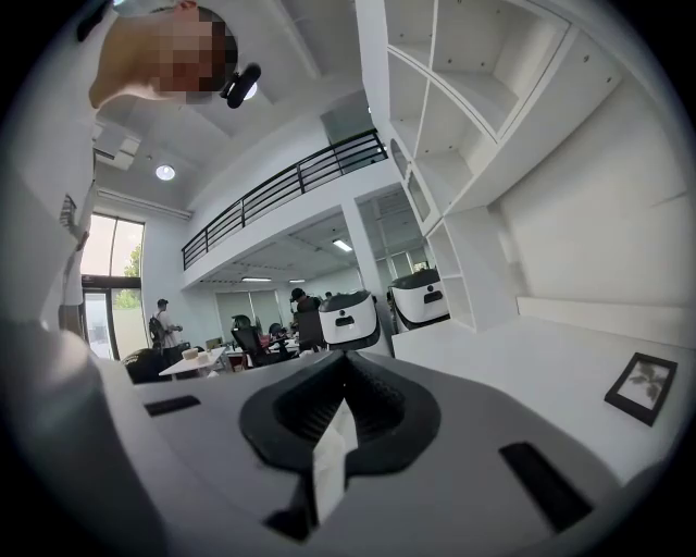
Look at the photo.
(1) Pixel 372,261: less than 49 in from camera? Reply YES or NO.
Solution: NO
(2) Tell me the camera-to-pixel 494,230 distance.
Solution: 21.8 in
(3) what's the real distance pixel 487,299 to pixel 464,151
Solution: 26.5 in
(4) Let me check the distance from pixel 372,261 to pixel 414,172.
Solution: 58.0 in
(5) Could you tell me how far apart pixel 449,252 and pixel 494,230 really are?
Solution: 11.3 in
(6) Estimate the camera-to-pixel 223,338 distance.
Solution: 168.9 in
